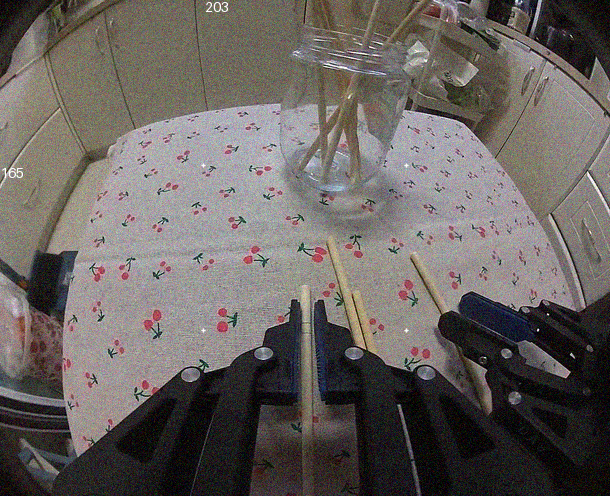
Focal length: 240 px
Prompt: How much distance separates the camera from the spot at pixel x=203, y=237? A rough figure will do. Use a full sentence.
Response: The camera sees the spot at pixel x=203, y=237 at a depth of 15 cm.

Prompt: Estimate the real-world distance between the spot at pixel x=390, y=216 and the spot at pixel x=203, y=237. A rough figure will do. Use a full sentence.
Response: The distance of the spot at pixel x=390, y=216 from the spot at pixel x=203, y=237 is about 14 cm.

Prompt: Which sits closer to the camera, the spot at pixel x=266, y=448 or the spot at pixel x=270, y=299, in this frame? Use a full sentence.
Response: In the comparison between the spot at pixel x=266, y=448 and the spot at pixel x=270, y=299, the closer to the camera is the spot at pixel x=266, y=448.

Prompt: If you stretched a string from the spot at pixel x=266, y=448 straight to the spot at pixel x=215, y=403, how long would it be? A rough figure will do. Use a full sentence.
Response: Measured in 3D, the distance from the spot at pixel x=266, y=448 to the spot at pixel x=215, y=403 is 6 cm.

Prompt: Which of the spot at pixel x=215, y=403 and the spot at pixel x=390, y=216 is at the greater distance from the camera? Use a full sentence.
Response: For the spot at pixel x=215, y=403 versus the spot at pixel x=390, y=216, the deeper object is the spot at pixel x=390, y=216.

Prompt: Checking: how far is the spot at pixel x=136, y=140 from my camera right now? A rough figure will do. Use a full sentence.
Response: The camera's distance to the spot at pixel x=136, y=140 comes out to 20 cm.

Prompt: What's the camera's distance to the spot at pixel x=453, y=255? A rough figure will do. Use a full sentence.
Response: Along the camera's viewing axis, the spot at pixel x=453, y=255 is 16 cm out.

